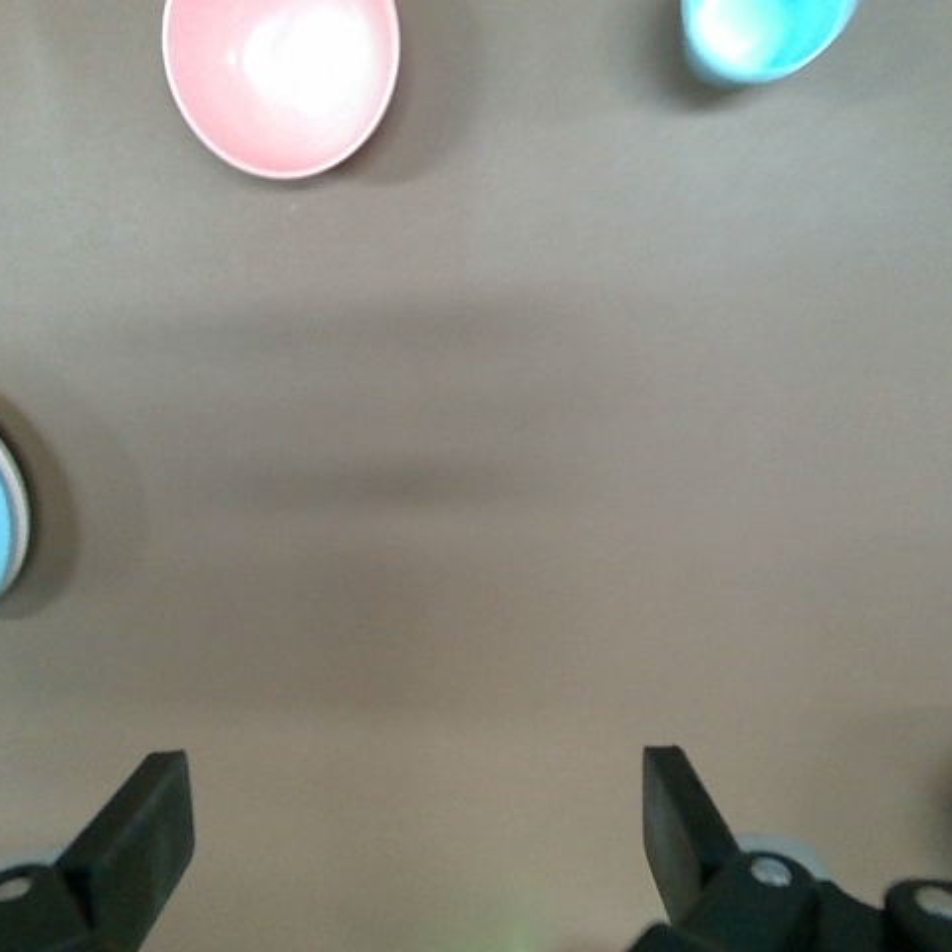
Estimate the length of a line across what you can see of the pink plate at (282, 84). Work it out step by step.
Actual size ≈ 13.7 cm
Opposite edges: (171, 89), (393, 89)
Size in pixels = 393 - 171 = 222 px
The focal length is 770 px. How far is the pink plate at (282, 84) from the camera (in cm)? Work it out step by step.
Depth = focal length · actual size / size in pixels = 770 · 13.7 / 222 = 47.5 cm
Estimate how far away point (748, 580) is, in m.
0.53
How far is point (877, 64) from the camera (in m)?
0.43
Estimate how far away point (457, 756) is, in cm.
61.1
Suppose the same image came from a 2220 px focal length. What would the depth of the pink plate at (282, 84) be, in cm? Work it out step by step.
Depth = focal length · actual size / size in pixels = 2220 · 13.7 / 222 = 137.0 cm
